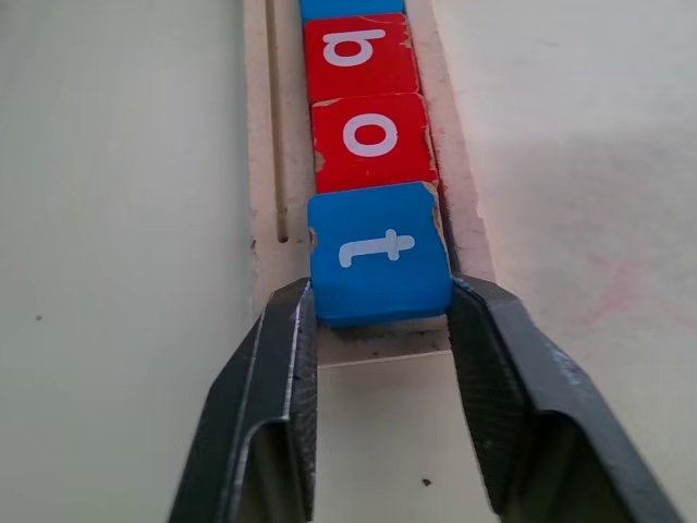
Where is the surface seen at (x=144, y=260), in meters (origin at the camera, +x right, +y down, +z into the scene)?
(-0.055, 0.000, 0.118)

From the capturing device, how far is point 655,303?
0.107 meters

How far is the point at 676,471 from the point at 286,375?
0.305 ft

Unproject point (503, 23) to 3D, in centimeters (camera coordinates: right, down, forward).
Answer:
(5.2, -7.6, 13.7)

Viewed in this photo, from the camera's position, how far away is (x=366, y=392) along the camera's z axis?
0.100m

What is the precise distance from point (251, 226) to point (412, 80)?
2.34 inches

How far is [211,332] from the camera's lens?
4.36 inches

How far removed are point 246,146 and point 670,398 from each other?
128 millimetres

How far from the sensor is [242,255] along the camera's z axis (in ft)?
0.386

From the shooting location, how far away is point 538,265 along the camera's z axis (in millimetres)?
111

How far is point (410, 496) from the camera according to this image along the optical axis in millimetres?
84

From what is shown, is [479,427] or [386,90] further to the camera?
[386,90]

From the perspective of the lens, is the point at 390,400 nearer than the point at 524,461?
No

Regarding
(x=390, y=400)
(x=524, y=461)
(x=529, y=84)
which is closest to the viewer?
(x=524, y=461)

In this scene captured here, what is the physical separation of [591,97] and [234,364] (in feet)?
0.417

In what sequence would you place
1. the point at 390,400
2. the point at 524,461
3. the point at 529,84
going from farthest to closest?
the point at 529,84 > the point at 390,400 > the point at 524,461

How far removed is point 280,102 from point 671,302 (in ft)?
0.384

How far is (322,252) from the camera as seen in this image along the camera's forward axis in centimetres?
9.7

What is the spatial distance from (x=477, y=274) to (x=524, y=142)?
0.046 meters

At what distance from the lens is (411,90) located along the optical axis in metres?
0.117

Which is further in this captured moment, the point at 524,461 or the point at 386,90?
the point at 386,90

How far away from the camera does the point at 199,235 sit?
0.393 ft

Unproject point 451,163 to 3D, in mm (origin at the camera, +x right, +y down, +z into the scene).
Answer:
(29, -26, 115)
